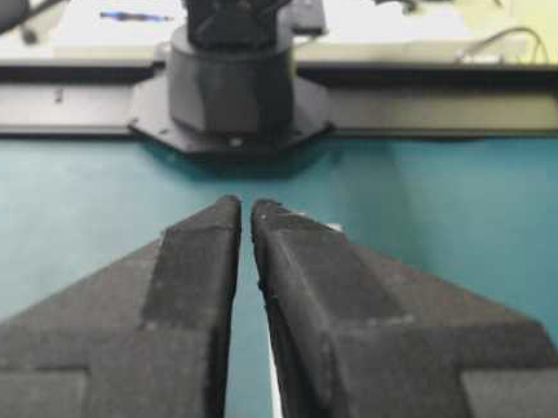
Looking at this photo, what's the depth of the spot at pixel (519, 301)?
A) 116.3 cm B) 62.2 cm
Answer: B)
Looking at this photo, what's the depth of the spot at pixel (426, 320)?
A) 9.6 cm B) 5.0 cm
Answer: A)
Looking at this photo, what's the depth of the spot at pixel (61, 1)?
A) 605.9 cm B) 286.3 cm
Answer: B)
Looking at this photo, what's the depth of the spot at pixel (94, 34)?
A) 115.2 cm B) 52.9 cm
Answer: A)
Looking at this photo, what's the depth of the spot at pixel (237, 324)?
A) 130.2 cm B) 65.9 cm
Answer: B)
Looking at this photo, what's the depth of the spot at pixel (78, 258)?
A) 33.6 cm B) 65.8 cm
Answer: B)
